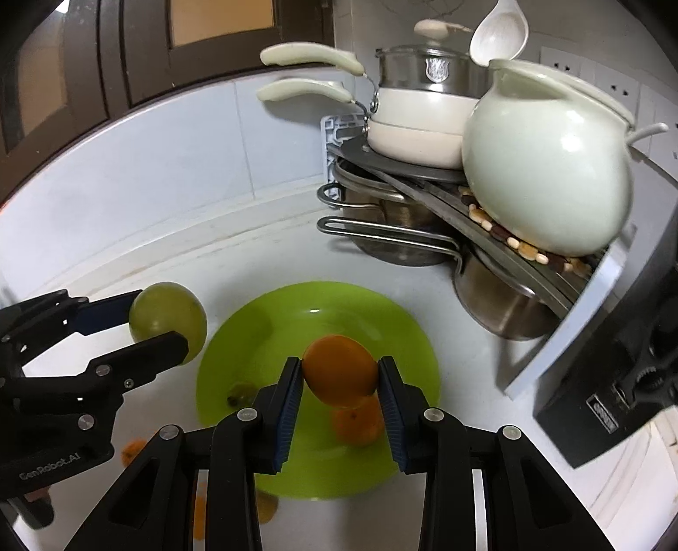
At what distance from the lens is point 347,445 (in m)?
0.181

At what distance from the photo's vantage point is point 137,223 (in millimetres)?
340

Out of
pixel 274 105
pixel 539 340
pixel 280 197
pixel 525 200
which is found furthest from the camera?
pixel 280 197

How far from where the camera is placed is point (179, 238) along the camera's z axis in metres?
0.380

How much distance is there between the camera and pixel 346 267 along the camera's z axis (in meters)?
0.353

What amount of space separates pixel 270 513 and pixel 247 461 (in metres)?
0.143

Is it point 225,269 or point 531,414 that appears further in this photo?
point 225,269

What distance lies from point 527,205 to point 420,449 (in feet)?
0.520

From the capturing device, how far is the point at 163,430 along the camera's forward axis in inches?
2.35

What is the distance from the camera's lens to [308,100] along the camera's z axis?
0.348 metres

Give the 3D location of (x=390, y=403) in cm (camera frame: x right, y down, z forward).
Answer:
(1.8, 4.4, 8.5)

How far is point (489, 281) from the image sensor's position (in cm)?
23.9

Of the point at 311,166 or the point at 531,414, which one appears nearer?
the point at 531,414

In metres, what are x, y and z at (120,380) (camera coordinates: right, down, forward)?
(-0.089, 0.041, 0.076)

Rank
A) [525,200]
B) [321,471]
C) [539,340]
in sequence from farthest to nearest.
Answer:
[539,340] → [321,471] → [525,200]

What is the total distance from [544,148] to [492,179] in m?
0.049

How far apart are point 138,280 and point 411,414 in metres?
0.451

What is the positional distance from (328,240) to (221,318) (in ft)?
0.629

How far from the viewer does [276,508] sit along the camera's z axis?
0.142 m

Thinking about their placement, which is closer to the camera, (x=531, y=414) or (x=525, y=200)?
(x=525, y=200)

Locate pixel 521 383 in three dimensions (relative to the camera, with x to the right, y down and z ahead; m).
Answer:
(0.150, 0.086, 0.170)

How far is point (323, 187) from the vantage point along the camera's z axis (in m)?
0.321
